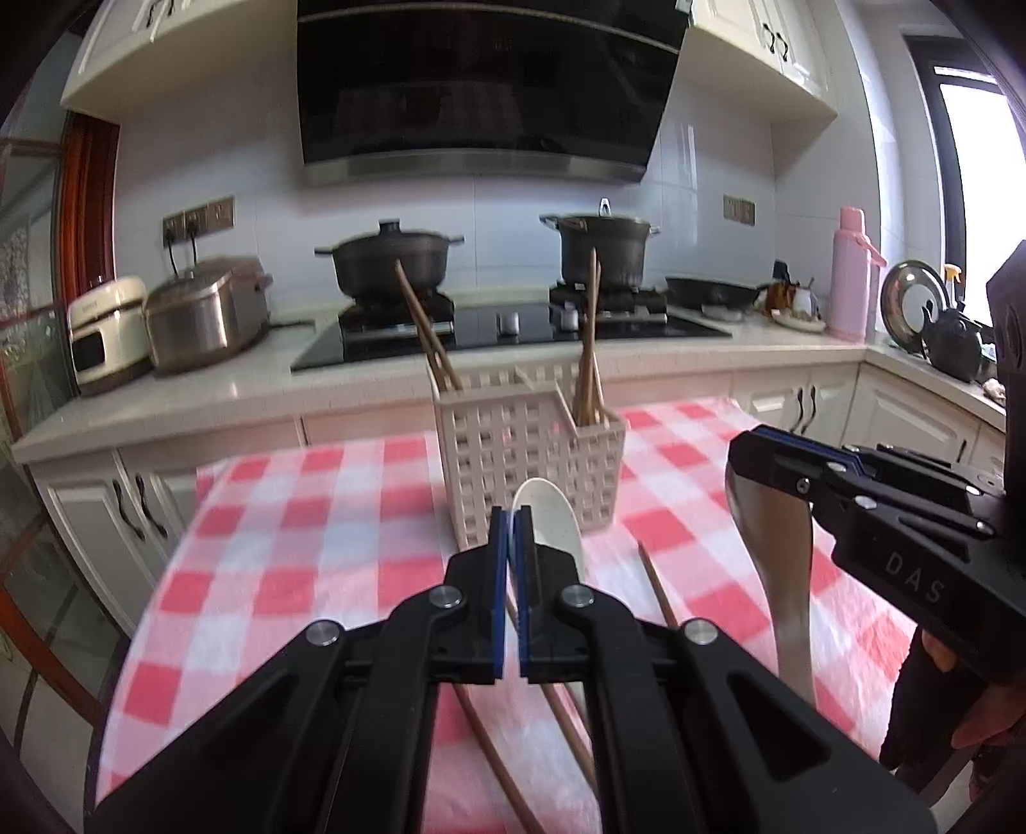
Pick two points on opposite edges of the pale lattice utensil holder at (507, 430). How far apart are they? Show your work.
True span ≈ 14.4 cm
Opposite edges: (442, 461), (625, 436)
Span in pixels = √((625 - 442)² + (461 - 436)²) = 185 px
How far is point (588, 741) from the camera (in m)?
0.170
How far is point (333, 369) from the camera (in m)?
0.518
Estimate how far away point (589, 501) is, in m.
0.332
